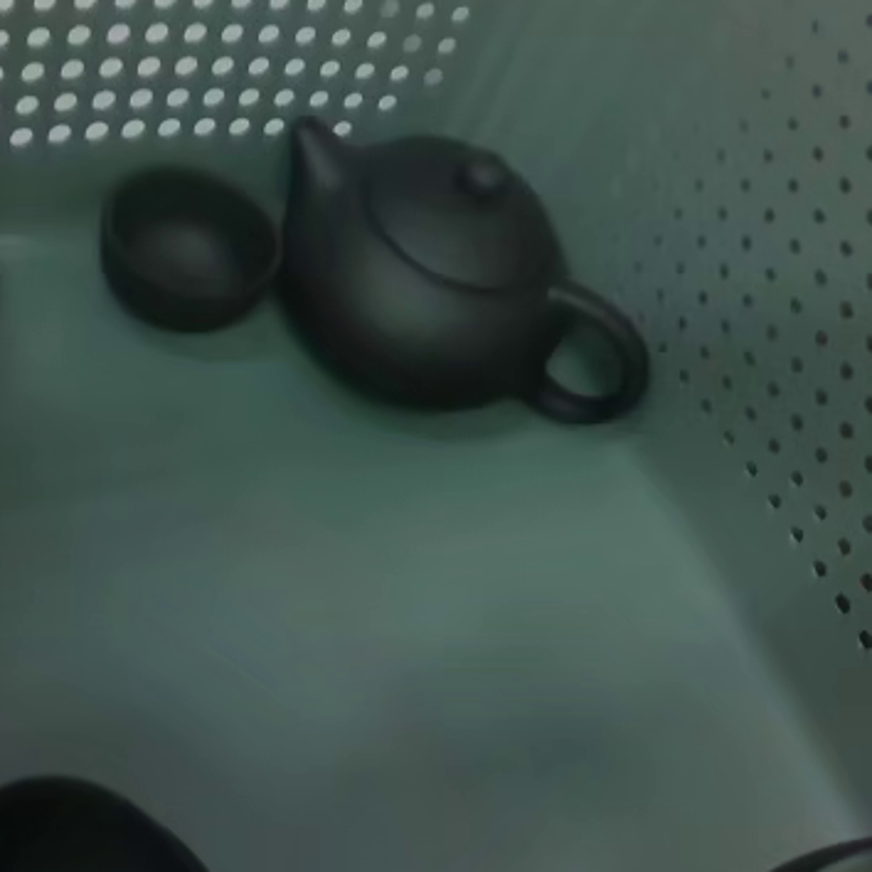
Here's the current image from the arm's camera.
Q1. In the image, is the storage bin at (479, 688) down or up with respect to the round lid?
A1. Down

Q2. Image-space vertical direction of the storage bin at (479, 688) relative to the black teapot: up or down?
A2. Down

